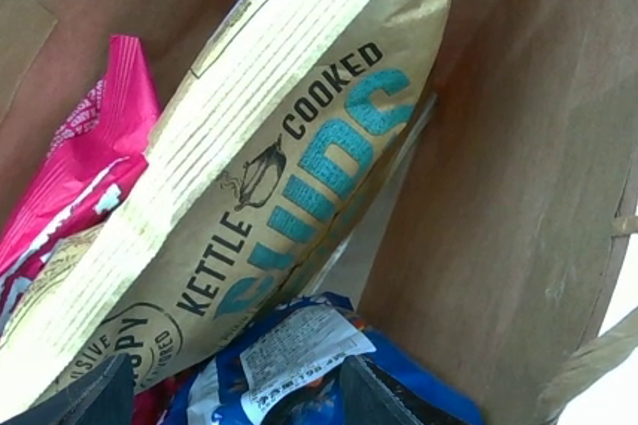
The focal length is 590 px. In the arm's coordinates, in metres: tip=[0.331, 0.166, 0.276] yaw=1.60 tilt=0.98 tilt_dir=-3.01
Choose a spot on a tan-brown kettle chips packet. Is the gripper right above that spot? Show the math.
Tan-brown kettle chips packet: at (307, 84)
Going straight down, the gripper lands at: (275, 364)
Error right in the picture ≈ 0.018 m
Error up in the picture ≈ 0.079 m
Picture right, in the arm's axes = (cos(yaw), sin(yaw)) = (cos(1.60), sin(1.60)) = (-0.029, 1.000)
Picture up, in the arm's axes = (-sin(yaw), cos(yaw)) = (-1.000, -0.029)
Move = error right × picture right + error up × picture up = 0.018 × (-0.029, 1.000) + 0.079 × (-1.000, -0.029) = (-0.080, 0.016) m
Goal = tip + move = (0.331, 0.166) + (-0.080, 0.016) = (0.251, 0.182) m
Length of the move = √((-0.080)² + 0.016²) = 0.082 m
Lined up (within 0.02 m)? 0.082 ≥ 0.02, so no
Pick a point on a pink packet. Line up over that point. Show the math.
Pink packet: at (91, 169)
Going straight down, the gripper lands at: (275, 364)
Error right in the picture ≈ -0.069 m
Error up in the picture ≈ 0.076 m
Picture right, in the arm's axes = (cos(yaw), sin(yaw)) = (cos(1.60), sin(1.60)) = (-0.029, 1.000)
Picture up, in the arm's axes = (-sin(yaw), cos(yaw)) = (-1.000, -0.029)
Move = error right × picture right + error up × picture up = -0.069 × (-0.029, 1.000) + 0.076 × (-1.000, -0.029) = (-0.074, -0.071) m
Goal = tip + move = (0.331, 0.166) + (-0.074, -0.071) = (0.257, 0.095) m
Length of the move = √((-0.074)² + (-0.071)²) = 0.103 m
Already lined up (within 0.02 m)? 0.103 ≥ 0.02, so no
